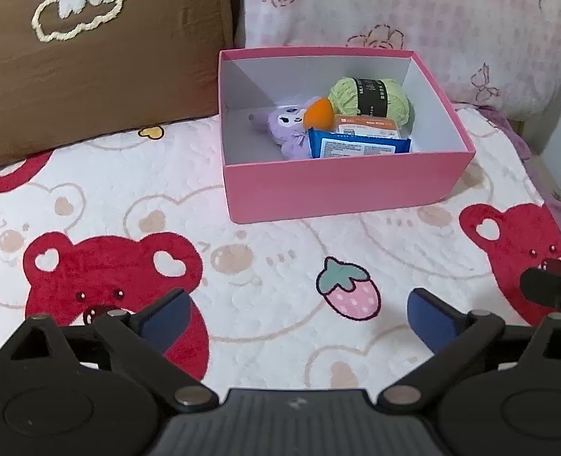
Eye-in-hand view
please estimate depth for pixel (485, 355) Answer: 2.8 inches
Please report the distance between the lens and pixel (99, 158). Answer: 18.1 inches
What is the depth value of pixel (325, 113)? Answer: 17.0 inches
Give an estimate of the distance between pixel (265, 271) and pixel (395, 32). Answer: 15.2 inches
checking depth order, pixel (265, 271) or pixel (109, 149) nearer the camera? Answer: pixel (265, 271)
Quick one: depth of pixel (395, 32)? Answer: 17.6 inches
